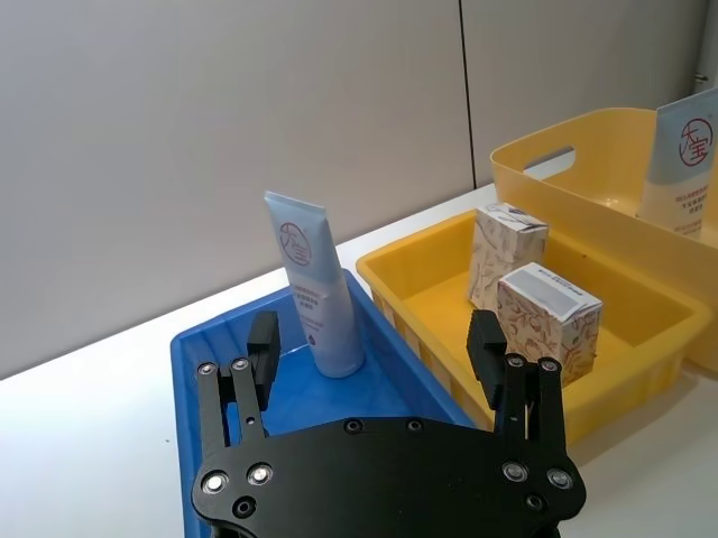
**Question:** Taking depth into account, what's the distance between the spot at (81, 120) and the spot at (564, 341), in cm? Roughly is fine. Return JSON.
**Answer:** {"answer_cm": 45}

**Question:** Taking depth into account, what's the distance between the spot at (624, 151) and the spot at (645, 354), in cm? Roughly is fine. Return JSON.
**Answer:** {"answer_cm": 31}

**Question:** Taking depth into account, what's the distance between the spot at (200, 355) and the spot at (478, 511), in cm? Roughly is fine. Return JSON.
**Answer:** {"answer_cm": 36}

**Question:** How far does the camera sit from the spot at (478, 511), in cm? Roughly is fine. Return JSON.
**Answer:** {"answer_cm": 10}

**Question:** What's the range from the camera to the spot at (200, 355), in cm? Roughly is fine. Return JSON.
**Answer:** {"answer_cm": 41}

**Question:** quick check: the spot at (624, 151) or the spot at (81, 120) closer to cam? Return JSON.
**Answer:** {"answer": "spot at (81, 120)"}

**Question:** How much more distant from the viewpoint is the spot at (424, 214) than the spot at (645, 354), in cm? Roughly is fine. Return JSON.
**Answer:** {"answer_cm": 35}

